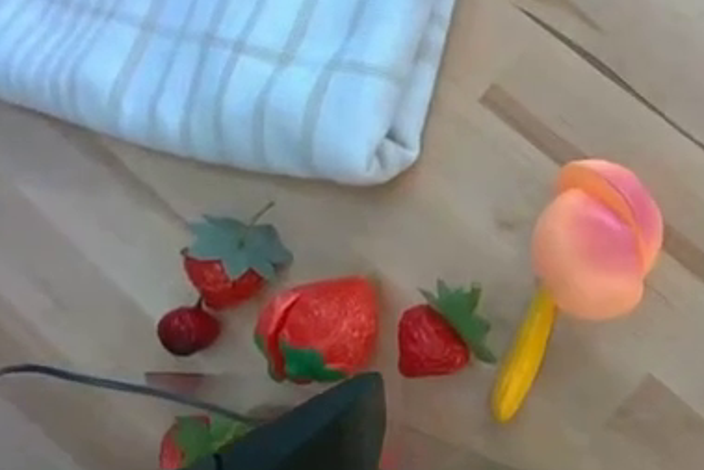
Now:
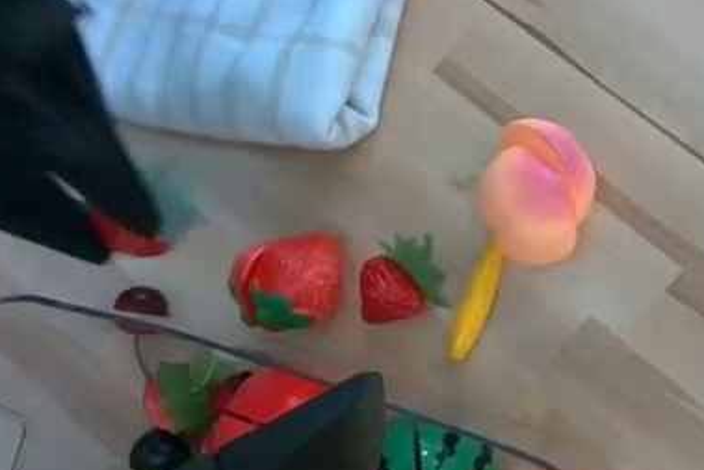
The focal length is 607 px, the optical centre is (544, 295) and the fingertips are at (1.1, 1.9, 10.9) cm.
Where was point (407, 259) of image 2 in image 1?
[451, 309]
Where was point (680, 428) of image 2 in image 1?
out of view
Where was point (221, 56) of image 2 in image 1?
[251, 83]
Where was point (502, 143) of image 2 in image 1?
[560, 186]
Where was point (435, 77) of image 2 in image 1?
[481, 106]
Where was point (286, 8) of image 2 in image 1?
[323, 32]
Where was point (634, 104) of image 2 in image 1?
[703, 142]
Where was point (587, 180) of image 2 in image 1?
[656, 230]
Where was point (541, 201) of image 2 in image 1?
[604, 252]
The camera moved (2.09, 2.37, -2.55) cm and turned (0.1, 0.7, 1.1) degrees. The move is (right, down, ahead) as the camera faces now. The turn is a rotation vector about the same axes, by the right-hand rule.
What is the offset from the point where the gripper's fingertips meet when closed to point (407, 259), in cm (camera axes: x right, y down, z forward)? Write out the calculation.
Match in image 1: (451, 309)
Lens distortion: small
With the camera's turn undone = (451, 309) rotated by (-0.1, -0.7, -1.1) degrees = (444, 312)
Shift in y = 312 − 259 = 53 px
Pixels from centre = 312 − 295 = 17 px
Depth = (focal length × move down − pixels from centre × move ahead) ÷ shift = (607 × 2.37 − 17 × (-2.55)) ÷ 53 = (1438.59 − (-43.35)) ÷ 53 = 1481.94 ÷ 53 = 28.0 cm
Right of the camera = (x − centre x) × depth ÷ focal length = (407 − 544) × 28.0 ÷ 607 = -6.3 cm
Down from the camera = (y − centre y) × depth ÷ focal length = (259 − 295) × 28.0 ÷ 607 = -1.7 cm
From the fingertips = (right, down, depth) − fingertips = (-6.3, -1.7, 28.0) − (1.1, 1.9, 10.9) = (-7.4, -3.6, 17.1) cm
Would closing now pinch that exact spot? no
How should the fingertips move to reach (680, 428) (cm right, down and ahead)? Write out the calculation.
Match in image 1: out of view, so can't triangulate
Estimated depth ≈ 27.6 cm
Right of the camera = (x − centre x) × depth ÷ focal length = (680 − 544) × 27.6 ÷ 607 = 6.2 cm
Down from the camera = (y − centre y) × depth ÷ focal length = (428 − 295) × 27.6 ÷ 607 = 6.0 cm
From the fingertips = (right, down, depth) − fingertips = (6.2, 6.0, 27.6) − (1.1, 1.9, 10.9) = (5.1, 4.1, 16.7) cm
Would closing now pinch that exact spot? no
